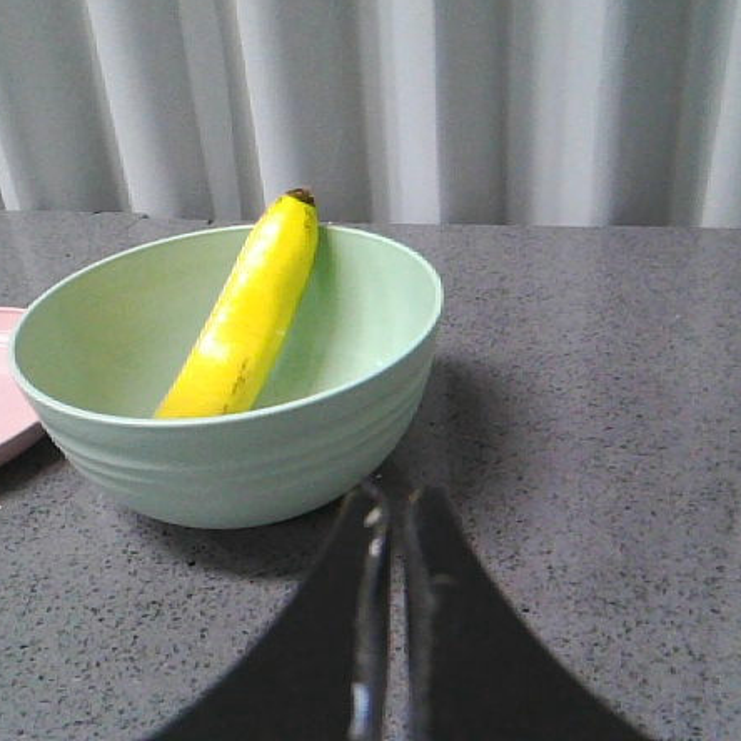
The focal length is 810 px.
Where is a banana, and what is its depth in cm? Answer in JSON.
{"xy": [232, 357], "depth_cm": 41.2}
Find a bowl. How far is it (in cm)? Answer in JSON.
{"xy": [102, 341], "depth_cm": 42.6}
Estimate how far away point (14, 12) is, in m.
0.741
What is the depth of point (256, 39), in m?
0.689
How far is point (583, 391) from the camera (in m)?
0.469
